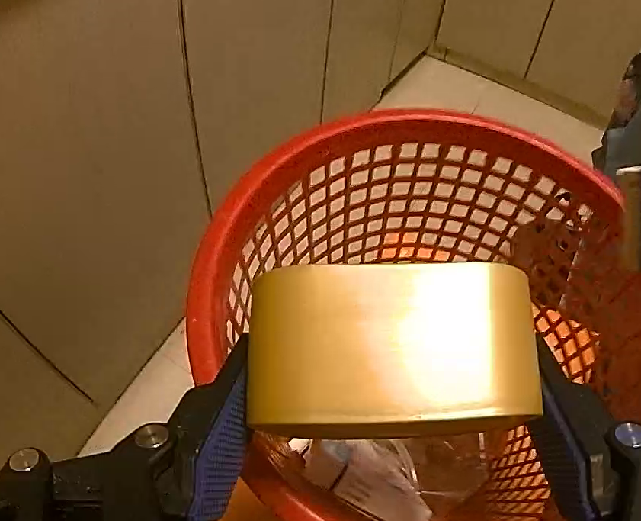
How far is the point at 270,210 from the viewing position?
202 mm

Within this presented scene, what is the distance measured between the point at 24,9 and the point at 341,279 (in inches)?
17.32

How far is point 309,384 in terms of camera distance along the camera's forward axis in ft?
0.279

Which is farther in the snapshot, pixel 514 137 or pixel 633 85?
pixel 633 85

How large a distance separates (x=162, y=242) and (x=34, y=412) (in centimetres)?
35.6

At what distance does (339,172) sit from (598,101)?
1528mm

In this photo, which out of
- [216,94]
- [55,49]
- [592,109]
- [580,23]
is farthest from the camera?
[592,109]

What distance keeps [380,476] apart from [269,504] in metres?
0.058

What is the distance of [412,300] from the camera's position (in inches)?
3.48

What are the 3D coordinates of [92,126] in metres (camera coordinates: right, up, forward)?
(-0.276, 0.150, 0.494)

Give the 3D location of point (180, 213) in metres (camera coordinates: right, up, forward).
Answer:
(-0.235, 0.073, 0.755)

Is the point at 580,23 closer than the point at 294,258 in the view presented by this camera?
No

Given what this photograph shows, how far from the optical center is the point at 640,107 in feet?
1.608

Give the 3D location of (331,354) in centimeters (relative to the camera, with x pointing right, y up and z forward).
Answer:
(0.2, -1.7, 8.6)

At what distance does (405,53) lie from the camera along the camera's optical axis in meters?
1.360

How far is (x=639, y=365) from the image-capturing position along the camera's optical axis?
0.175 m

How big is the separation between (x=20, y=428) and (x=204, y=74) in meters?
0.603

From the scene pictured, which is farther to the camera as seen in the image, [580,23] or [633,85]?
[580,23]

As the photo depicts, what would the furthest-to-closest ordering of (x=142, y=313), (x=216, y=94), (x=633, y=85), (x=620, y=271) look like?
(x=142, y=313), (x=216, y=94), (x=633, y=85), (x=620, y=271)

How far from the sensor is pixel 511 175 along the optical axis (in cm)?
22.6

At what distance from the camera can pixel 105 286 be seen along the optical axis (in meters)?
0.660

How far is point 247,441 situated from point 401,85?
152.1cm

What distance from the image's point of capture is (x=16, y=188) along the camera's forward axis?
43.1 centimetres
